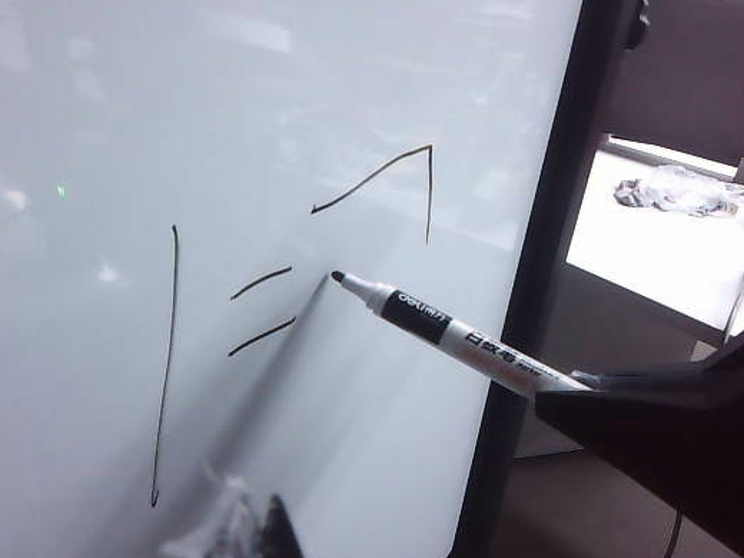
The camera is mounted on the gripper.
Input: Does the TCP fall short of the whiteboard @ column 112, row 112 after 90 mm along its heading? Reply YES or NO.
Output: YES
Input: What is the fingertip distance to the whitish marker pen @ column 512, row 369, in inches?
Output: Estimated at 7.3 in.
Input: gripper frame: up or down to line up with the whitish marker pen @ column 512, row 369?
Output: Move down.
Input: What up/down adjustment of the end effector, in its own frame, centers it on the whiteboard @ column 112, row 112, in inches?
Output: Move the gripper 0.9 in up.
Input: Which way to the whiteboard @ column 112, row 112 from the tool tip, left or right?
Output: Left, as far as I can tell.
